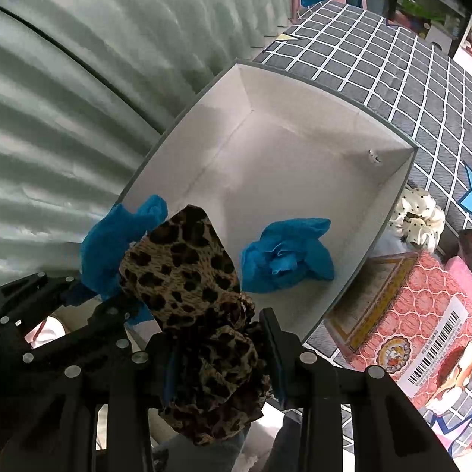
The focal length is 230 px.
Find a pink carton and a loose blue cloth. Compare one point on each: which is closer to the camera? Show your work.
Pink carton: at (408, 317), depth ≈ 8.7 cm
Loose blue cloth: at (287, 257), depth ≈ 18.4 cm
Compare the depths: 8.7 < 18.4
Answer: pink carton
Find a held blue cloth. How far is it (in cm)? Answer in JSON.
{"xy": [110, 246], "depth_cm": 13.6}
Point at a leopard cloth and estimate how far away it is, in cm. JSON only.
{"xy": [192, 283], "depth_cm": 9.3}
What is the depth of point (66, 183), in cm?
59.8
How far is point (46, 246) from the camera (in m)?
0.655
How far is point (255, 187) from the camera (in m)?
0.267
